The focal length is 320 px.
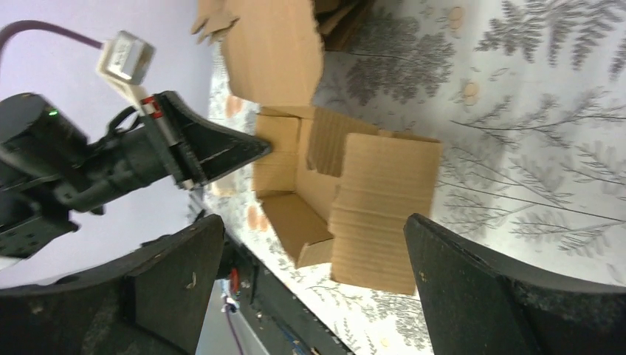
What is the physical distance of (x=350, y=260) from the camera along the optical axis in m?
0.171

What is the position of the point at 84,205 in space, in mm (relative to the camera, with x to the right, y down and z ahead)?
(-230, 24, 314)

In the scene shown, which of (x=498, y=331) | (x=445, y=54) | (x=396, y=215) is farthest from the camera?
(x=445, y=54)

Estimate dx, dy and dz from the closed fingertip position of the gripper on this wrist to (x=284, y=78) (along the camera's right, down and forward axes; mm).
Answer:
(-21, -89, 72)

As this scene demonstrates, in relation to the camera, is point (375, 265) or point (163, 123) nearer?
point (375, 265)

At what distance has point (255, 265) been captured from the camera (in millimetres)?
511

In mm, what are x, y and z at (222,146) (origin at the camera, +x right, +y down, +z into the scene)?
(-99, -36, 339)

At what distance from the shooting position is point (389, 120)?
291 mm

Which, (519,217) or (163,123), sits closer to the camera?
(519,217)

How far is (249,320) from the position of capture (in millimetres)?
530

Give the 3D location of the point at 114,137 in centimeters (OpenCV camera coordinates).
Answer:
(-19.9, -4.3, 31.3)

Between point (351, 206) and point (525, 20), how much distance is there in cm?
16.6

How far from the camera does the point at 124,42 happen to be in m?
0.289

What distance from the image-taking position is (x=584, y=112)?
0.177m

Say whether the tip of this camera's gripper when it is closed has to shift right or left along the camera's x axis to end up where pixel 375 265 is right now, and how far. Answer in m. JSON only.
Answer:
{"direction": "right", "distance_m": 0.032}

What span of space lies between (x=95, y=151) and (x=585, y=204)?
390 millimetres

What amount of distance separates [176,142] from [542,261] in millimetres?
311

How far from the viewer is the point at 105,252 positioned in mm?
741

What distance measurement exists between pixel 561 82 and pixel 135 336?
0.238 metres

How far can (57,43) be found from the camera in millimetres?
594

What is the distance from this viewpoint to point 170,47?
698mm

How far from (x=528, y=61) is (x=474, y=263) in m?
0.176

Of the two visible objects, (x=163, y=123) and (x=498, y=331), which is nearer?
(x=498, y=331)

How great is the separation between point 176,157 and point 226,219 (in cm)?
31.5

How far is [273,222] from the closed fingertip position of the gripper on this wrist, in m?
0.156

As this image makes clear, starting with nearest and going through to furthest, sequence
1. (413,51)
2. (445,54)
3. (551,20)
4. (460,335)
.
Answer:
(460,335) < (551,20) < (445,54) < (413,51)

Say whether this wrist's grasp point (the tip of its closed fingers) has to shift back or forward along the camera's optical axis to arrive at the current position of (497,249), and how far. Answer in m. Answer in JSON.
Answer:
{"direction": "forward", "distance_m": 0.067}
